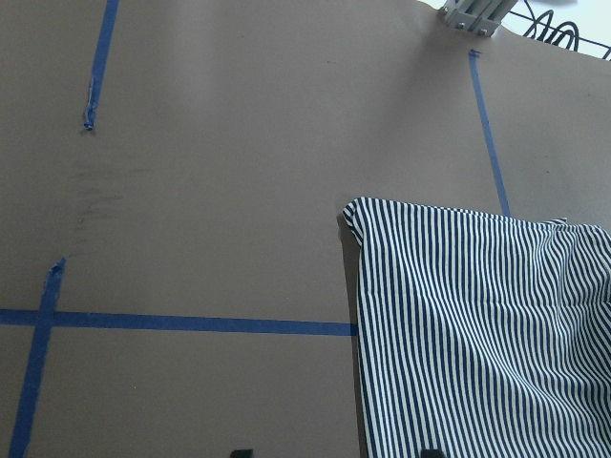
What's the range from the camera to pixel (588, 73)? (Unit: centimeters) 60.2cm
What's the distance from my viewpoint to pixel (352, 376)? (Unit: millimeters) 336mm
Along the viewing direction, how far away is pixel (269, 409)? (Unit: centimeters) 30.9cm
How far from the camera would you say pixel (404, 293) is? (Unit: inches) 14.6in
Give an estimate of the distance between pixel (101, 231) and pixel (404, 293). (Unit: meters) 0.240m
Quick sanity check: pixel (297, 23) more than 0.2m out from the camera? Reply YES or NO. YES
